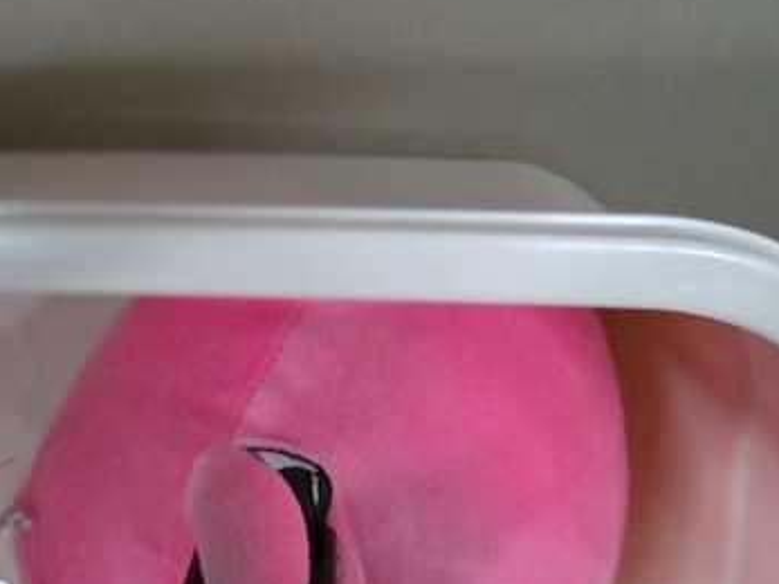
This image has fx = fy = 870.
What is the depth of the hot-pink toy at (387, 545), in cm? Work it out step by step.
Actual span ≈ 13.3 cm
Opposite edges: (19, 545), (618, 545)
Span in pixels = 618 - 19 = 599 px
Distance from the camera = focal length · actual span / span in pixels = 870 · 13.3 / 599 = 19.3 cm
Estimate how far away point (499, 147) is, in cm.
27.4
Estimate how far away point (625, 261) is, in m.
0.134
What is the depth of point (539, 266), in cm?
13.6
